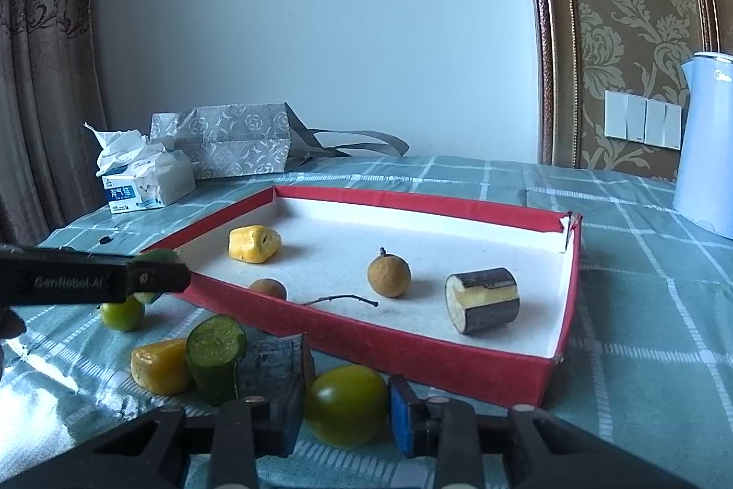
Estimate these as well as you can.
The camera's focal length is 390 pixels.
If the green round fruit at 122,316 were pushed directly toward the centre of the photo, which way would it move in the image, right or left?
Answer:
Right.
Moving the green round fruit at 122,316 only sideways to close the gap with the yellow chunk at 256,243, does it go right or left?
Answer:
Right.
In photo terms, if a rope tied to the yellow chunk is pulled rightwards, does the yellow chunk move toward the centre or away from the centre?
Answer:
Toward the centre.
